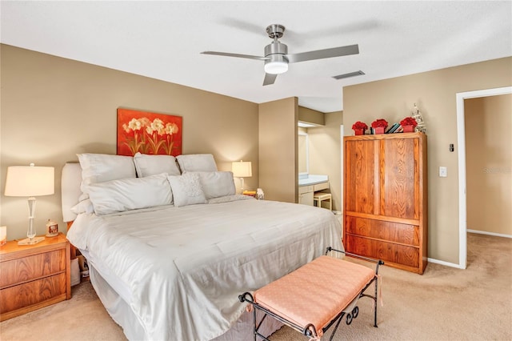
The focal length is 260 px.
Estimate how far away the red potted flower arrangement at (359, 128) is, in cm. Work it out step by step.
Edge pixels: (351, 127), (367, 127)
Real size ≈ 21.6 cm
Apparent size = 367 - 351 = 16 px
Distance from the camera = focal length · real size / apparent size = 260 · 21.6 / 16 = 351.0 cm
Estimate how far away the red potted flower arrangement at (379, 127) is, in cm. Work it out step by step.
Edge pixels: (371, 126), (387, 126)
Real size ≈ 20.9 cm
Apparent size = 387 - 371 = 16 px
Distance from the camera = focal length · real size / apparent size = 260 · 20.9 / 16 = 339.6 cm
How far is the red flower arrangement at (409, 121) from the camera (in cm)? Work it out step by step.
Edge pixels: (399, 122), (417, 123)
Real size ≈ 20.8 cm
Apparent size = √((417 - 399)² + (123 - 122)²) = 18 px
Distance from the camera = focal length · real size / apparent size = 260 · 20.8 / 18 = 300.4 cm
